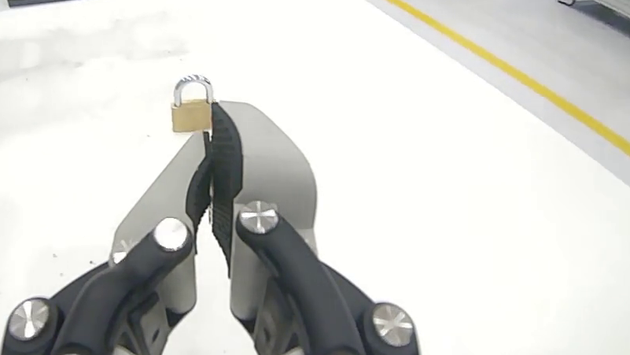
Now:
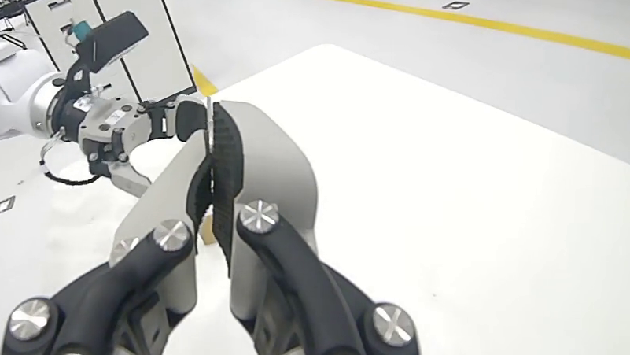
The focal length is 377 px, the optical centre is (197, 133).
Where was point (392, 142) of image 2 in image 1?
[382, 78]
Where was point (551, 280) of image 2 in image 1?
[525, 232]
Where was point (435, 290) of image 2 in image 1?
[421, 220]
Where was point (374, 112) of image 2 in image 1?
[366, 47]
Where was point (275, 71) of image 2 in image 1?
out of view
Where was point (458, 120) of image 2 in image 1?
[446, 75]
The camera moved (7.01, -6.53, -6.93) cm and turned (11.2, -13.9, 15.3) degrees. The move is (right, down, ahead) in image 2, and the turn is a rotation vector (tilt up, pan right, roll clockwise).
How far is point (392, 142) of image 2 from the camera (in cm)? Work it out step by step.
In image 1: (382, 78)
Lens distortion: small
With the camera's turn undone = (382, 78) rotated by (-11.2, 13.9, -15.3) degrees = (491, 82)
Parallax in x = 491 - 392 = 99 px
Pixels from centre = 491 - 197 = 294 px
Depth = (focal length * move right - pixels from centre * move ahead) / parallax = (377 * 7.01 - 294 * (-6.93)) / 99 = (2642.77 - (-2037.42)) / 99 = 4680.19 / 99 = 47.3 cm
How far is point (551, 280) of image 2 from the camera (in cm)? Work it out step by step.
In image 1: (525, 232)
Lens distortion: too large to triangulate
Estimated depth: about 27.3 cm
